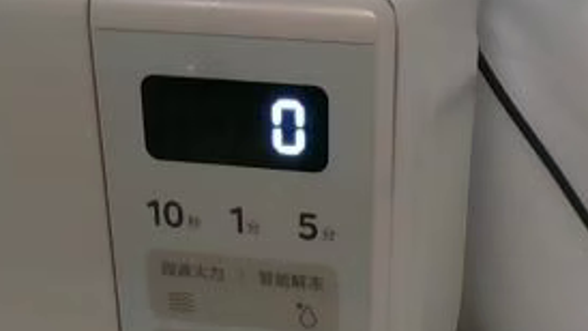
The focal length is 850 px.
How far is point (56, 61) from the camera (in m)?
0.23
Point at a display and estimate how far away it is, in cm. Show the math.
Position in the image: (198, 119)
Endpoints: (144, 117), (326, 129)
Size in the image = sqrt((326 - 144)**2 + (129 - 117)**2) = 182 px
True size ~ 5.1 cm
Depth = focal length * true size / size in the image = 850 * 5.1 / 182 = 23.8 cm
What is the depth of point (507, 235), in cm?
54.8
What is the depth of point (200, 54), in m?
0.22
